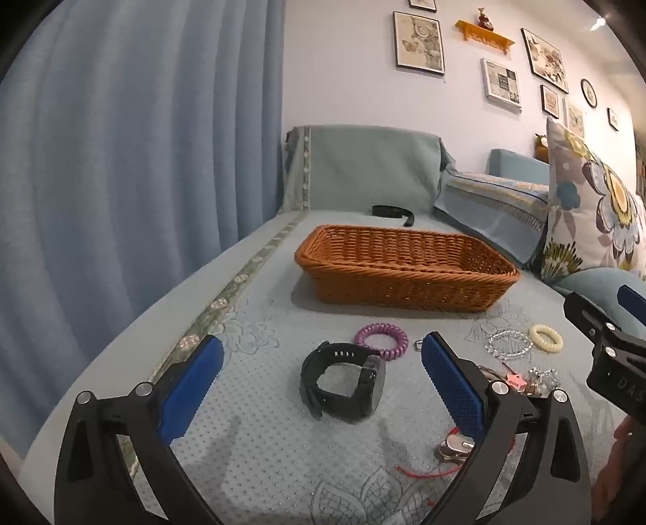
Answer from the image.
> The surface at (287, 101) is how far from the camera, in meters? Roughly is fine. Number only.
1.17
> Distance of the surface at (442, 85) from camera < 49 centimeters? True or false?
False
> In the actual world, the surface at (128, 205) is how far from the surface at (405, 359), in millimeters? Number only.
502
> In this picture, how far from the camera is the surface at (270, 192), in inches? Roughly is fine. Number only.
44
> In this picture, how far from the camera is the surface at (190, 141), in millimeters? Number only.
495
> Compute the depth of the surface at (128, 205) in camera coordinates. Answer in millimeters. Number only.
347
